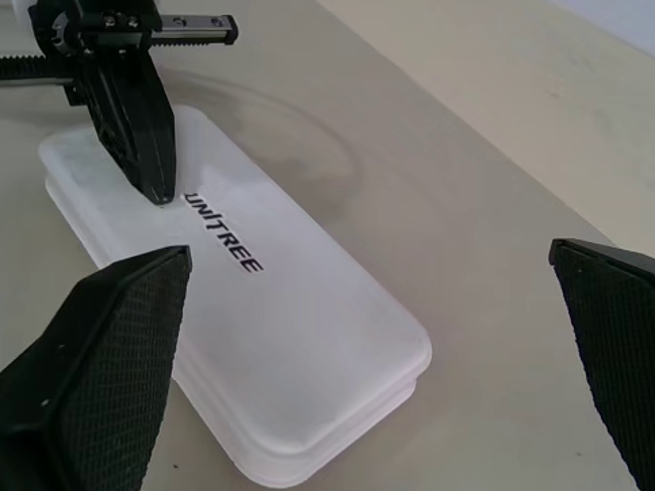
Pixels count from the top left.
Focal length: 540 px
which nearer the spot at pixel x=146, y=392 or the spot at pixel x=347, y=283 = The spot at pixel x=146, y=392.
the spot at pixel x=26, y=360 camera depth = 6.4 centimetres.
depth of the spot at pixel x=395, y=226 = 29.9 centimetres.
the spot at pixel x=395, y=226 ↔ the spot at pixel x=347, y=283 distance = 8.7 centimetres.
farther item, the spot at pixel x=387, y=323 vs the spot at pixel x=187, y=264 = The spot at pixel x=387, y=323.
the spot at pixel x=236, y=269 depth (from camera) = 21.4 centimetres.
